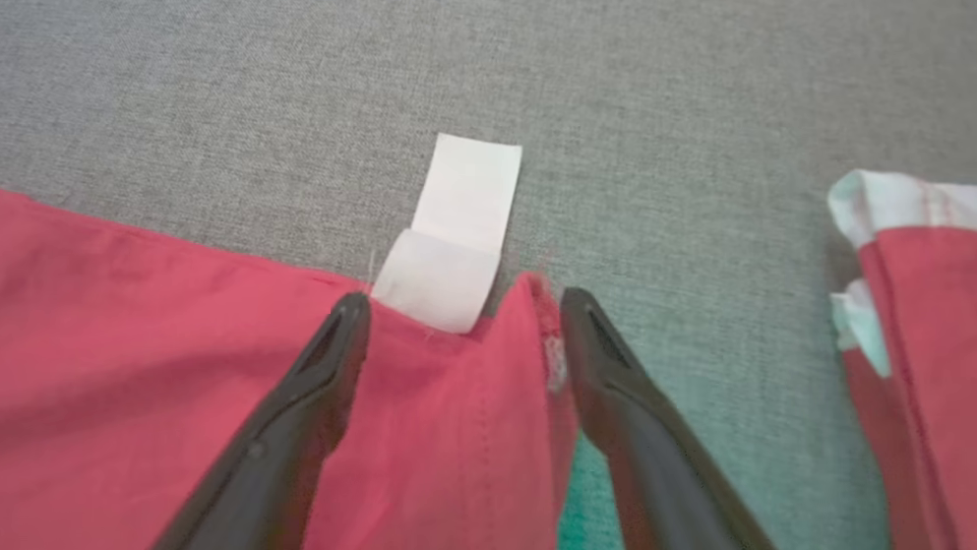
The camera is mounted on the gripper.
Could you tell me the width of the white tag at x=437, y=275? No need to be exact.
Something like 1 in.
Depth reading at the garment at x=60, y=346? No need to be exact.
I'd estimate 5 in.
